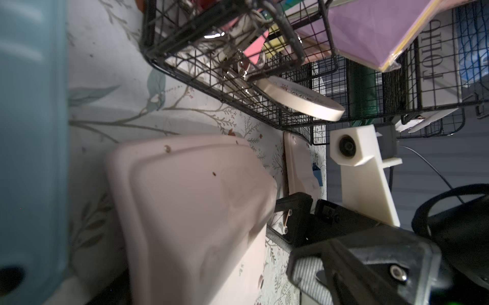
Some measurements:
the white card seen at column 444, row 79 axial distance ahead of gripper: 0.136 m.
sideways offset of the white card seen at column 444, row 79 from fingertips: Right: 0.217 m.
the white card seen at column 444, row 79 vert. offset from the gripper axis, wrist cam: Up: 0.071 m.
